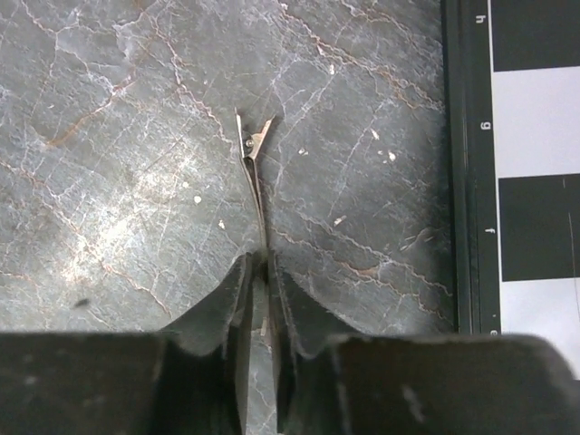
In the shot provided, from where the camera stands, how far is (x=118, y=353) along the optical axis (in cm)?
3.1

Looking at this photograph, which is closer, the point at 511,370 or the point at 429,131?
the point at 511,370

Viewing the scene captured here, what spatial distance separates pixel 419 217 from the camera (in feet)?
0.514

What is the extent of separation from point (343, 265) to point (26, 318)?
128 millimetres

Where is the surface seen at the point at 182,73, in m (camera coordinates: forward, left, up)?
(0.149, 0.042, 0.056)

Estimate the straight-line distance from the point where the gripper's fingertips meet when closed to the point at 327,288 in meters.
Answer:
0.029

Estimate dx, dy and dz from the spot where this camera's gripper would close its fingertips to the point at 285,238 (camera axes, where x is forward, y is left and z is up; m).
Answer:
(0.005, -0.010, 0.009)

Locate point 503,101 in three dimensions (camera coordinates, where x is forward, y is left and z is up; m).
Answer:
(0.136, -0.072, 0.039)

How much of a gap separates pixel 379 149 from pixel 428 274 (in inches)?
2.08

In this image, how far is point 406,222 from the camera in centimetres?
15.6

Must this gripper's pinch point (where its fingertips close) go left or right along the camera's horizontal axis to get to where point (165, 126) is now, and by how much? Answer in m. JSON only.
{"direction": "left", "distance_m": 0.037}

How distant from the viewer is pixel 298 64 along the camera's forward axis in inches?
5.97

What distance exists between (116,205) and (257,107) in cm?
6.7

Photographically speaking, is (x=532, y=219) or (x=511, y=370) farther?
(x=532, y=219)

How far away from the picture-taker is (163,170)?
0.150m

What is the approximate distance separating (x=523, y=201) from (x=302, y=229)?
77 mm

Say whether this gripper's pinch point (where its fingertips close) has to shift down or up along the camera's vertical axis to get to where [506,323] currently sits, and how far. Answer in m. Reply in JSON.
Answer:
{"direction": "down", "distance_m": 0.019}

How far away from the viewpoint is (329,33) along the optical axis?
15.2 cm

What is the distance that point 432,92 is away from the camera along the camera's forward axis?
0.155 m

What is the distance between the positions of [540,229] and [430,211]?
0.118 ft

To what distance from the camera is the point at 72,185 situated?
148 mm

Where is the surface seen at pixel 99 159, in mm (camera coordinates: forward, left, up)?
(149, 75, 23)

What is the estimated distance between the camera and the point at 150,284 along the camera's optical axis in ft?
0.497

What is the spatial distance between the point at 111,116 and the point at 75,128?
0.015 metres

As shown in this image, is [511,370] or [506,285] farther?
[506,285]
